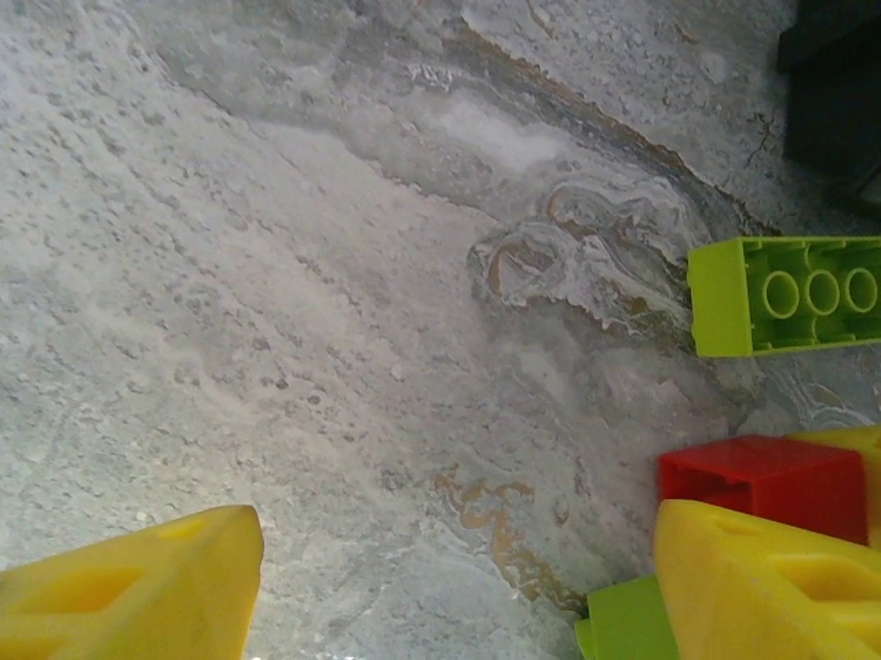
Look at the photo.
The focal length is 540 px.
So how far away from us is the red lego in this picture? Roughly is fine.
5 inches
How should I move, left or right, to get my gripper in line with the red lego?
Right
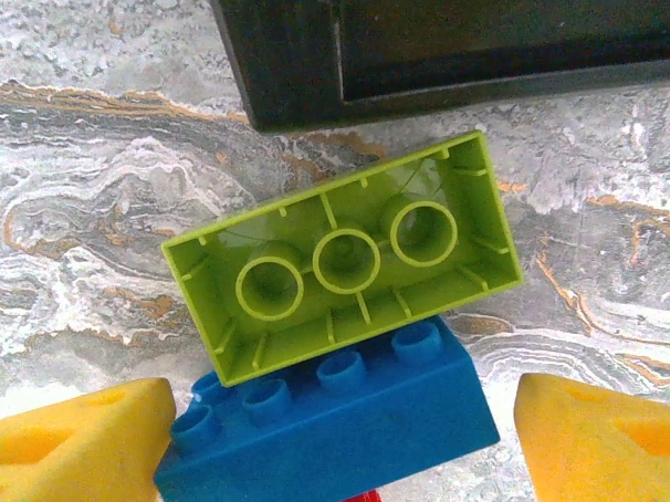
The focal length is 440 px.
So how far away from us is the lime-green brick at (338, 255) in this picture? Roughly is fine.
4 inches
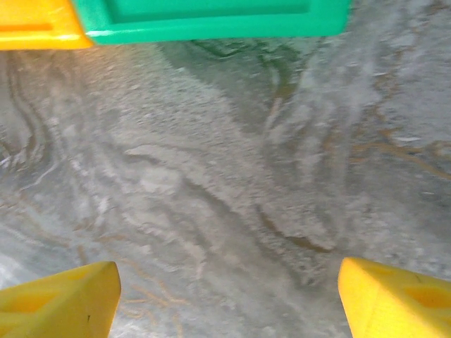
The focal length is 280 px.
So how far away from us is the yellow bin at (32, 24) in this picture? Roughly is fine.
5 inches
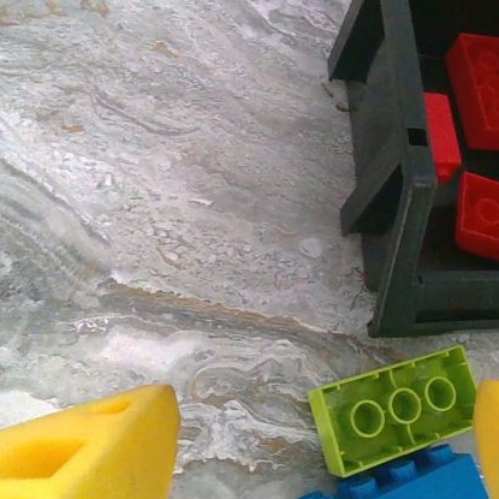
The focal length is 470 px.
So how far away from us is the blue lego at (435, 483) in this picture? Roughly is fine.
6 inches
